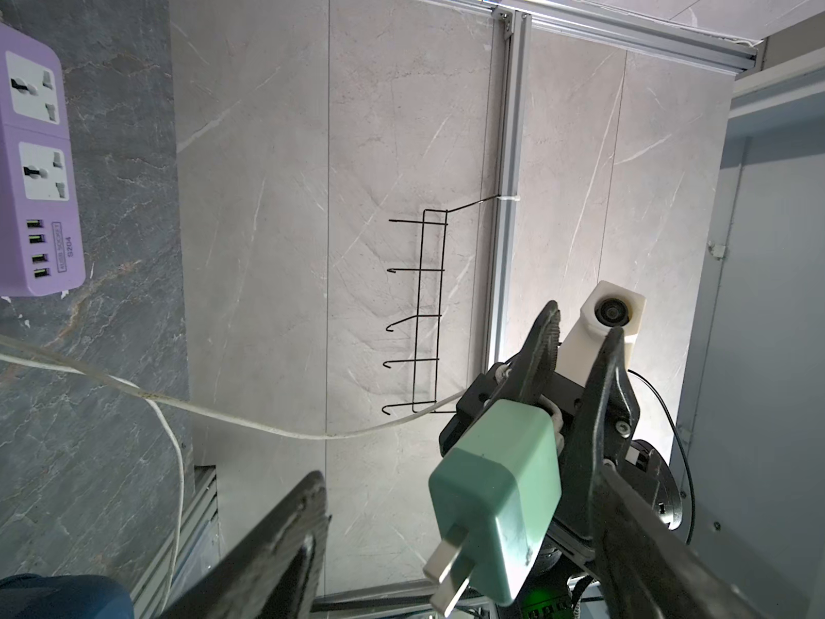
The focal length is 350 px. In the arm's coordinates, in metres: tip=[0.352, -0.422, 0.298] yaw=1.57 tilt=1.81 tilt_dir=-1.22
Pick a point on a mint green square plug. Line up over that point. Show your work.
Mint green square plug: pixel (495, 482)
Where the gripper would land: (460, 492)
Offset right in the image ≈ -0.003 m
Offset up in the image ≈ 0.002 m
Image right, in the arm's axes = (cos(yaw), sin(yaw)) = (cos(1.57), sin(1.57)) = (0.001, 1.000)
Image up, in the arm's axes = (-sin(yaw), cos(yaw)) = (-1.000, 0.001)
Move = offset right × image right + offset up × image up = -0.003 × (0.001, 1.000) + 0.002 × (-1.000, 0.001) = (-0.002, -0.003) m
Goal = tip + move = (0.352, -0.422) + (-0.002, -0.003) = (0.350, -0.425) m
Length of the move = √((-0.002)² + (-0.003)²) = 0.004 m
Lined up before the move (within 0.02 m)? 0.004 < 0.02, so yes
